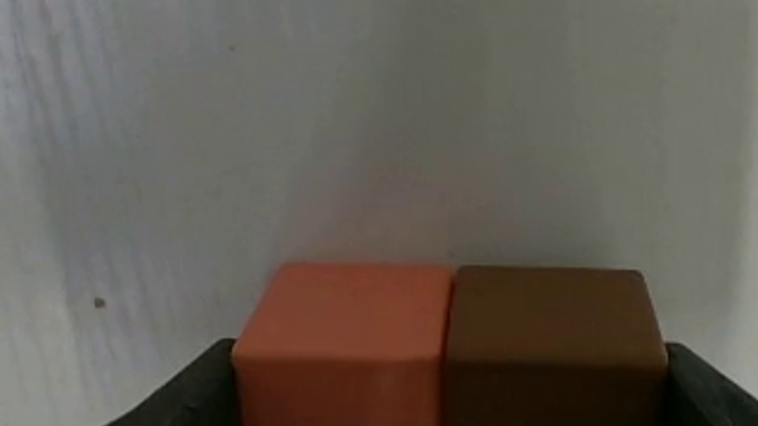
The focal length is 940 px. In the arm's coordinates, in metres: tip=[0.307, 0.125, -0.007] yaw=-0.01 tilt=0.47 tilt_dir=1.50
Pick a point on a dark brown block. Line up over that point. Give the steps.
Dark brown block: at (553, 351)
Spot straight below the gripper: (449, 369)
Gap right in the picture ~ 0.014 m
Gap up in the picture ~ 0.013 m
Picture right, in the arm's axes = (cos(yaw), sin(yaw)) = (cos(-0.01), sin(-0.01)) = (1.000, -0.010)
Picture up, in the arm's axes = (-sin(yaw), cos(yaw)) = (0.010, 1.000)
Move = gap right * picture right + gap up * picture up = 0.014 * (1.000, -0.010) + 0.013 * (0.010, 1.000) = (0.014, 0.013) m
Goal = tip + move = (0.307, 0.125) + (0.014, 0.013) = (0.321, 0.138) m
Distance to move = sqrt(0.014**2 + 0.013**2) = 0.019 m
Lined up before moving (within 0.02 m)? 0.019 < 0.02, so yes
